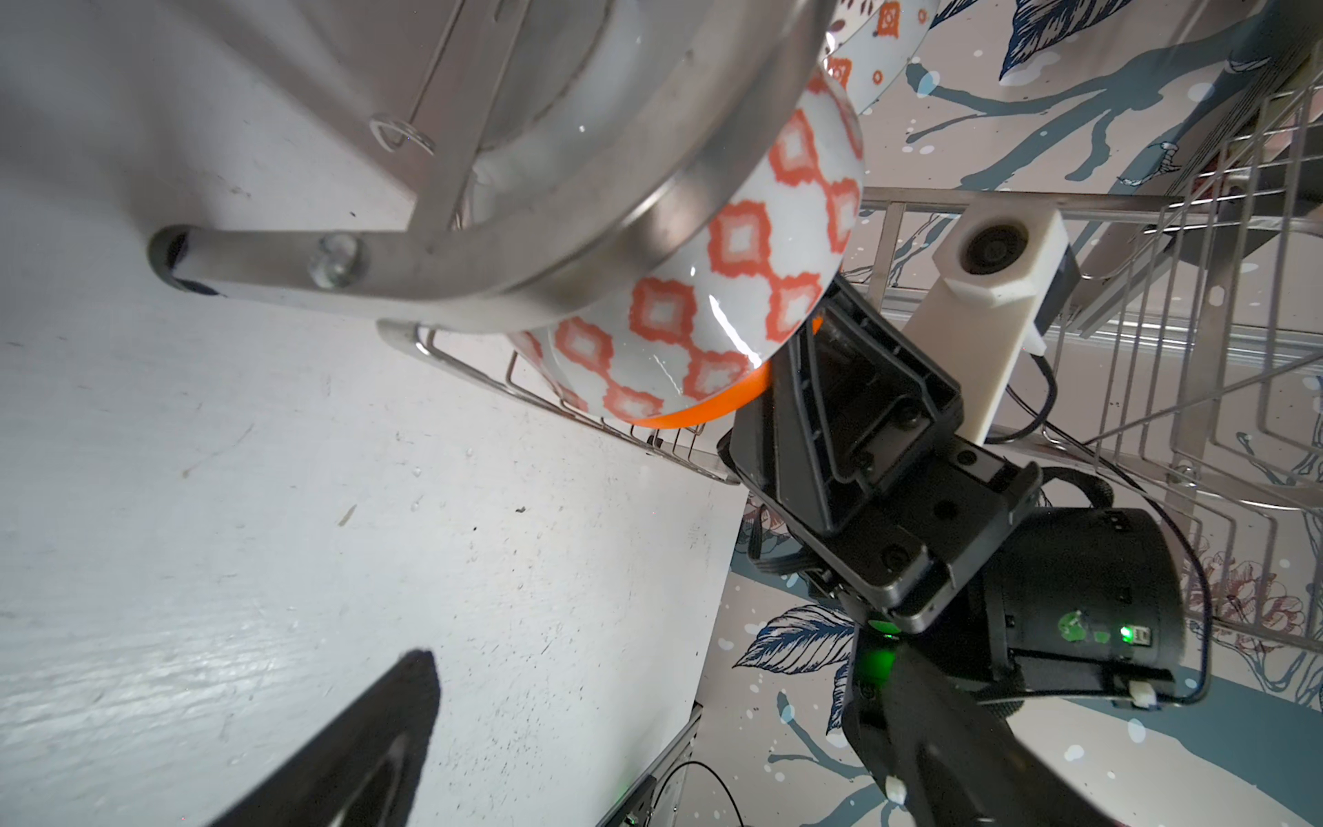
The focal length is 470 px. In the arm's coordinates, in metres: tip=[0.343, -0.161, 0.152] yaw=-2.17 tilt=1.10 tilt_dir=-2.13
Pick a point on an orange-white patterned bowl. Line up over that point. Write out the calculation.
Orange-white patterned bowl: pixel (659, 357)
Where the gripper would land: (265, 485)
Gap right in the image ≈ 0.034 m
Gap up in the image ≈ 0.050 m
Image right, in the arm's axes = (cos(yaw), sin(yaw)) = (cos(-2.17), sin(-2.17)) = (-0.564, -0.826)
Image up, in the arm's axes = (-sin(yaw), cos(yaw)) = (0.826, -0.564)
Move = gap right × image right + gap up × image up = 0.034 × (-0.564, -0.826) + 0.050 × (0.826, -0.564) = (0.022, -0.056) m
New position = tip + move = (0.343, -0.161) + (0.022, -0.056) = (0.365, -0.217) m
Length of the move = √(0.022² + (-0.056)²) = 0.060 m
Lined up already (within 0.02 m)? 0.060 ≥ 0.02, so no
